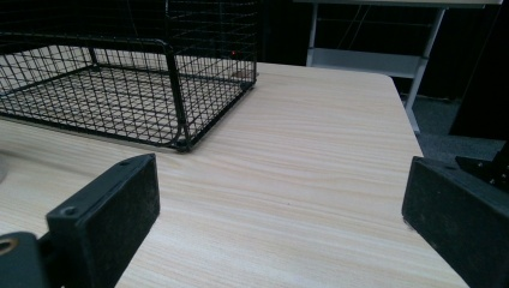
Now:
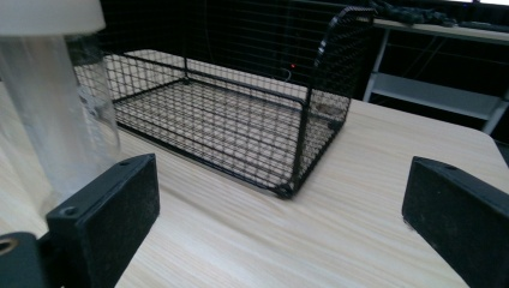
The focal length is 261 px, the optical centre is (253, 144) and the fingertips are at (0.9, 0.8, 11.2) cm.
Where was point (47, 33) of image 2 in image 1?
out of view
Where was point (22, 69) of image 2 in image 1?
out of view
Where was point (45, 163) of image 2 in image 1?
out of view
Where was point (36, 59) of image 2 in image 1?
out of view
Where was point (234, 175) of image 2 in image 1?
[131, 140]
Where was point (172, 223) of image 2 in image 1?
[55, 194]
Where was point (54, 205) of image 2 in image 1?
out of view
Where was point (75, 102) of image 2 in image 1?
out of view
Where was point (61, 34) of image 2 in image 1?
out of view
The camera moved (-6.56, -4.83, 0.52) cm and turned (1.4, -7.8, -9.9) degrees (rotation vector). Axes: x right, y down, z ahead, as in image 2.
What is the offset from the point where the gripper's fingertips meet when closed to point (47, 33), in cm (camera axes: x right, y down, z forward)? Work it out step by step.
In image 1: out of view, so can't triangulate
Depth by eye ≈ 13.9 cm
Right of the camera ≈ -11.1 cm
Down from the camera ≈ -6.0 cm
From the fingertips = (right, down, depth) - fingertips = (-11.1, -6.0, 13.9) - (0.9, 0.8, 11.2) = (-12.0, -6.8, 2.7) cm
Would the fingertips close on that exact spot? no
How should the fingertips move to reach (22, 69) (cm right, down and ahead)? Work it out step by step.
In image 1: out of view, so can't triangulate
Depth by eye ≈ 14.4 cm
Right of the camera ≈ -12.9 cm
Down from the camera ≈ -4.2 cm
From the fingertips = (right, down, depth) - fingertips = (-12.9, -4.2, 14.4) - (0.9, 0.8, 11.2) = (-13.8, -5.0, 3.2) cm
Would the fingertips close on that exact spot? no
